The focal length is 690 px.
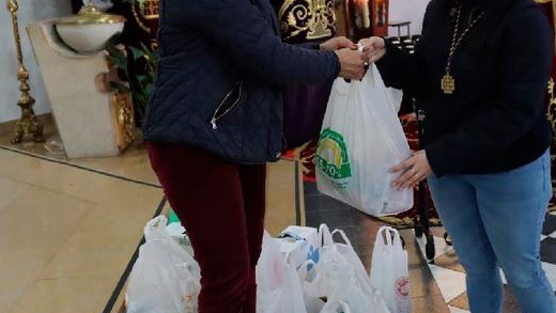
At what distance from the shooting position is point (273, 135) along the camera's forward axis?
5.49 ft

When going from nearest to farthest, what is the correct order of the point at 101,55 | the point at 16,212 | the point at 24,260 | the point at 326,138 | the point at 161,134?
the point at 161,134 < the point at 326,138 < the point at 24,260 < the point at 16,212 < the point at 101,55

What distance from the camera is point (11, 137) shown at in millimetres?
5234

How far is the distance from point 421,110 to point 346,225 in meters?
1.30

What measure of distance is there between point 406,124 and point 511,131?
12.3 feet

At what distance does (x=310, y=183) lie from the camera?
4198 millimetres

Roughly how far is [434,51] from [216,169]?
643mm

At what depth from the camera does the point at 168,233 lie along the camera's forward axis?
91.7 inches

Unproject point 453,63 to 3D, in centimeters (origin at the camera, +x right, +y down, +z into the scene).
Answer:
(44, -23, 170)

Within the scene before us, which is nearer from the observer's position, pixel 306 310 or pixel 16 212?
pixel 306 310

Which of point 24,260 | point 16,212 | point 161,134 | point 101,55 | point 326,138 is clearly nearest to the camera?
point 161,134

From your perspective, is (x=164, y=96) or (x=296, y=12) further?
(x=296, y=12)

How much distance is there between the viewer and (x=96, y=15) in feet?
14.1

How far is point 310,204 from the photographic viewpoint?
149 inches

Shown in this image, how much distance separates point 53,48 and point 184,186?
297 cm

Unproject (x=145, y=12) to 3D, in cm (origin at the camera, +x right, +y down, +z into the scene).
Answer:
(-95, -104, 500)

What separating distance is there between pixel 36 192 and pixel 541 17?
294 centimetres

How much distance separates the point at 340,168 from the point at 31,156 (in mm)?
3068

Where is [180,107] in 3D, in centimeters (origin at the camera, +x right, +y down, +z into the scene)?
(-22, -11, 155)

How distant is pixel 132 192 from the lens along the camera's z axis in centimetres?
368

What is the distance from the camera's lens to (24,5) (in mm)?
5587

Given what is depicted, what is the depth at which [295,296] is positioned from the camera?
2.07m

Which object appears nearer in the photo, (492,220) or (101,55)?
(492,220)
